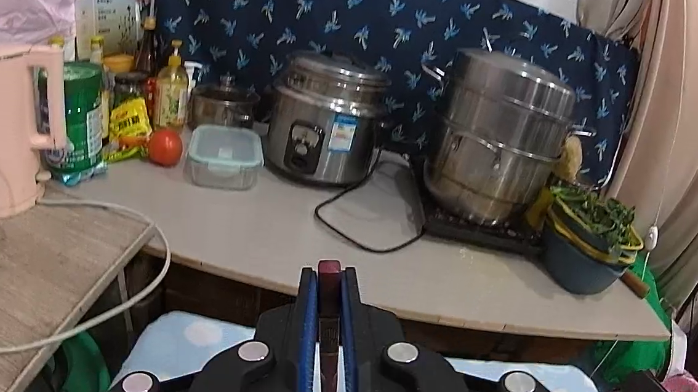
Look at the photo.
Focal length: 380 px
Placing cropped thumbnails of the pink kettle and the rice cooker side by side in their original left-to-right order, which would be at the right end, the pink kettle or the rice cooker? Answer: the rice cooker
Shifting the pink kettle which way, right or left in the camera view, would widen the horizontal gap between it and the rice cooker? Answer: left
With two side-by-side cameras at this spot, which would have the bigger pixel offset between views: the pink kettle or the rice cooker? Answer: the pink kettle
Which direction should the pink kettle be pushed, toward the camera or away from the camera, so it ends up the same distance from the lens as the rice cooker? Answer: away from the camera
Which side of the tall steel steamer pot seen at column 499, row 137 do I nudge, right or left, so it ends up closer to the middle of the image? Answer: right
